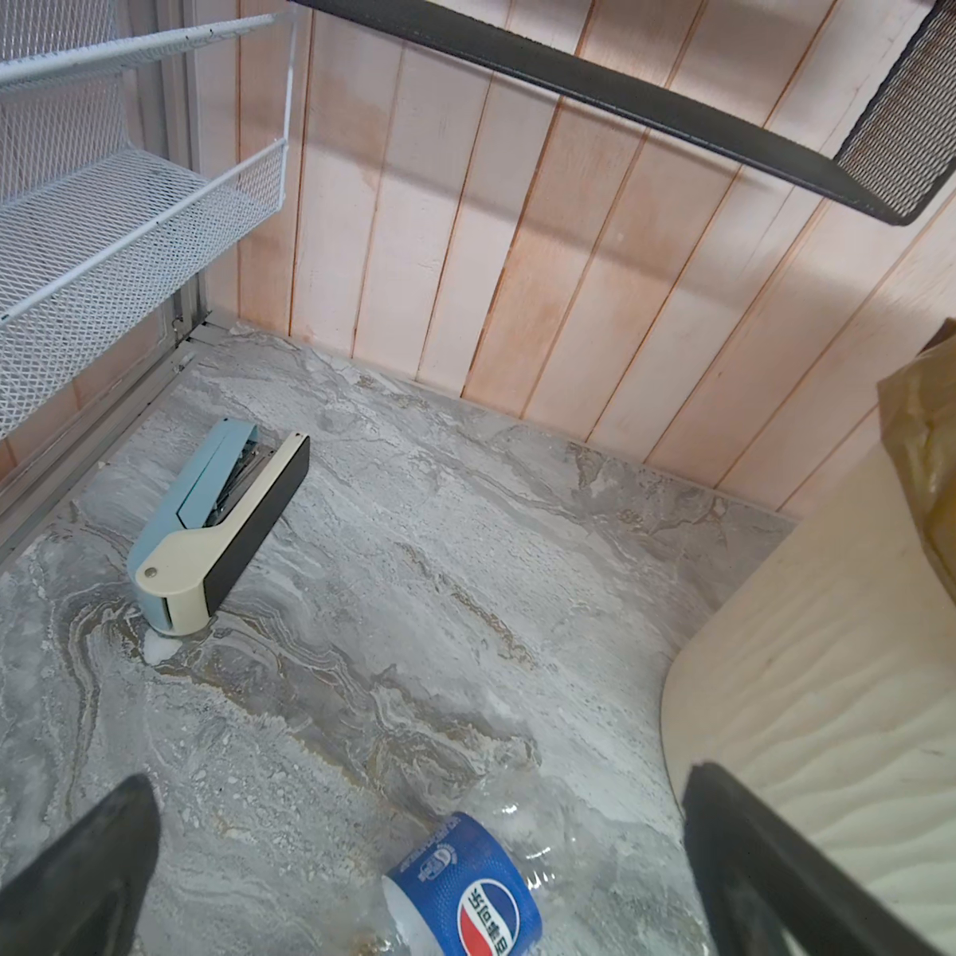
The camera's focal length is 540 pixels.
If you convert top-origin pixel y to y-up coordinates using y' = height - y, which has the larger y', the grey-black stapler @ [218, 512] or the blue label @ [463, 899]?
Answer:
the grey-black stapler
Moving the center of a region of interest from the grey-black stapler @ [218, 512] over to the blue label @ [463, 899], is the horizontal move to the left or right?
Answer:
right
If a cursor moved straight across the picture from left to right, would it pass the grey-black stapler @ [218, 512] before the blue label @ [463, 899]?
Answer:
yes
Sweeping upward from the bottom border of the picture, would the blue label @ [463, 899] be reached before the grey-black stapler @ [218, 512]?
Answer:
yes
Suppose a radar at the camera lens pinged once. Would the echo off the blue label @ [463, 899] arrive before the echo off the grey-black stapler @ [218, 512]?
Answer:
yes
